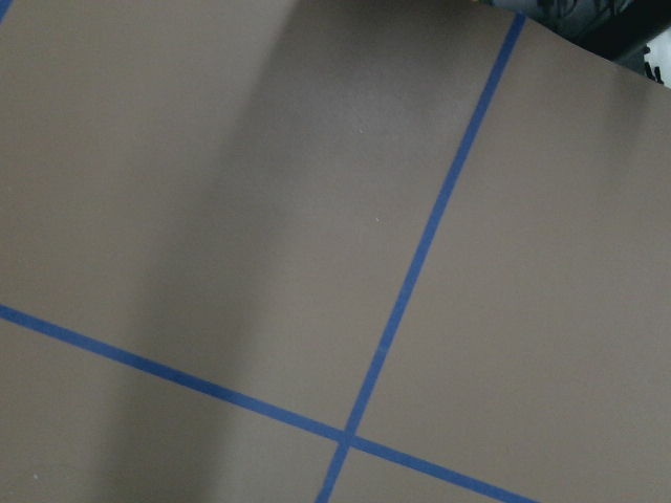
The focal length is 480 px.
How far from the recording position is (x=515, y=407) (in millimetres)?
416

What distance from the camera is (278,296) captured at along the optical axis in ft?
1.31

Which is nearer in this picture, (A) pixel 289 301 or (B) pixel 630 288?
(A) pixel 289 301

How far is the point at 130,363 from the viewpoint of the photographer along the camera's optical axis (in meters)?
0.38

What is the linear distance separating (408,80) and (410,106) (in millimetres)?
23

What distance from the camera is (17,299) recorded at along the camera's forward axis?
37.7cm

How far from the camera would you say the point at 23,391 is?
37.4 centimetres

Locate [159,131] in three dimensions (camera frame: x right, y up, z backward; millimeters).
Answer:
(-144, 97, -397)

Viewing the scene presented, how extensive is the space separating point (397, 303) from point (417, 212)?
0.263 ft

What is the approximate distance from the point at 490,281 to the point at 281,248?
0.18 metres

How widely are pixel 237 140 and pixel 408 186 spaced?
0.15 metres

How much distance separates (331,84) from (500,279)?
0.731 ft

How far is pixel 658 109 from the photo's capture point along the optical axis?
44.6 cm

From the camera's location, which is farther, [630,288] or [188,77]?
[630,288]

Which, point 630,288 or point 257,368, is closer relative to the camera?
point 257,368

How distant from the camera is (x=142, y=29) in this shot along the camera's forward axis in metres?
0.40

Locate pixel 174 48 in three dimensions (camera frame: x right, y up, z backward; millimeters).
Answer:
(-134, 167, -402)

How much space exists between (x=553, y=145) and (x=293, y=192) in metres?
0.24

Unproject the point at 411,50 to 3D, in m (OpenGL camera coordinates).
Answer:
(0.066, 0.175, -0.424)

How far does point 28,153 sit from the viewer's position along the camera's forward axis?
38.4 cm

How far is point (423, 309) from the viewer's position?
412 millimetres
